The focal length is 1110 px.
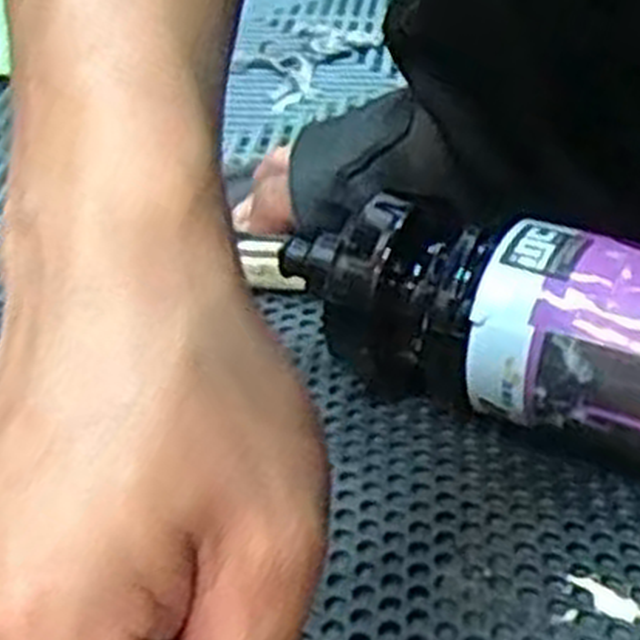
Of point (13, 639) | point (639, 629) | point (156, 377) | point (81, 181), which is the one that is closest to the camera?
point (13, 639)

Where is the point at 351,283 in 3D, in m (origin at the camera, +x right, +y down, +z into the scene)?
(0.013, -0.014, 0.433)

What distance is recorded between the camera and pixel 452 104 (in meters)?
0.496

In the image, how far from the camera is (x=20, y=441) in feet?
0.710

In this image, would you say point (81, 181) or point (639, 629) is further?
point (639, 629)

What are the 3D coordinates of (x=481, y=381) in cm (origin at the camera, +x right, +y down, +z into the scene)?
(6.1, 2.3, 41.6)

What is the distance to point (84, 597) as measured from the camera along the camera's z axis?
19.6 centimetres

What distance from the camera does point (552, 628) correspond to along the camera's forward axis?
0.360 meters

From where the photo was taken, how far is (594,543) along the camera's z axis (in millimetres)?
391

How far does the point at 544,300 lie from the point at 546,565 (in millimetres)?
94

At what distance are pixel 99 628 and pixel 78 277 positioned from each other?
0.074 m

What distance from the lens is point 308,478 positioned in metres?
0.222

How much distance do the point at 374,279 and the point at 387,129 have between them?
0.119 m

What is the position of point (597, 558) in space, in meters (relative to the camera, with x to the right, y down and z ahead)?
(0.097, 0.084, 0.383)

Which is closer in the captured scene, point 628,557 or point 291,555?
point 291,555

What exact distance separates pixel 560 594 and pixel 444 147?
22.9 cm

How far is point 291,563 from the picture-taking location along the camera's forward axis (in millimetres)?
214

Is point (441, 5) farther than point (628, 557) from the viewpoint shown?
Yes

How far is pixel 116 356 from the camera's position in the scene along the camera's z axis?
8.69 inches

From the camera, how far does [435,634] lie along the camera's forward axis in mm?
361

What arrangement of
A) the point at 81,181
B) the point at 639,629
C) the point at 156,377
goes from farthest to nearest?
1. the point at 639,629
2. the point at 81,181
3. the point at 156,377

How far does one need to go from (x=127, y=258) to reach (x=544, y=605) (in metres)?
0.209

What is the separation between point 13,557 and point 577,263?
0.257 metres
